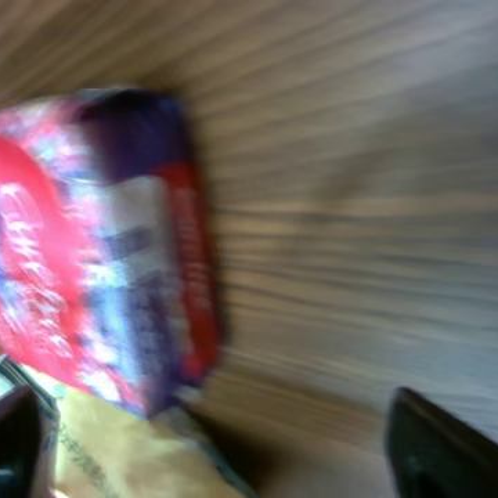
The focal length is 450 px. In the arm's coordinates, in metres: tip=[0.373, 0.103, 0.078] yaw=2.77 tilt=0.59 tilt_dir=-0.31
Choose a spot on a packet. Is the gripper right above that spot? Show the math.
Packet: pixel (64, 172)
Where the gripper would land: (352, 252)
Offset right in the image ~ -0.081 m
Offset up in the image ~ 0.030 m
Image right, in the arm's axes = (cos(yaw), sin(yaw)) = (cos(2.77), sin(2.77)) = (-0.932, 0.363)
Image up, in the arm's axes = (-sin(yaw), cos(yaw)) = (-0.363, -0.932)
Move = offset right * image right + offset up * image up = -0.081 * (-0.932, 0.363) + 0.030 * (-0.363, -0.932) = (0.065, -0.057) m
Target = tip + move = (0.373, 0.103) + (0.065, -0.057) = (0.438, 0.046) m
Distance to move = sqrt(0.065**2 + (-0.057)**2) = 0.086 m
Lined up (within 0.02 m)? 0.086 >= 0.02, so no
